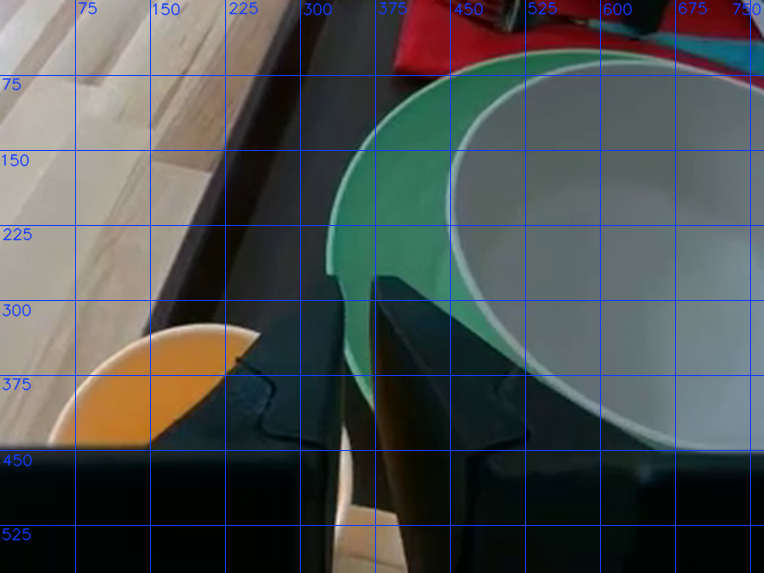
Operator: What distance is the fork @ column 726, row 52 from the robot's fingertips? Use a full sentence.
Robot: From the end effector fingertips to the fork @ column 726, row 52 it is 0.381 metres.
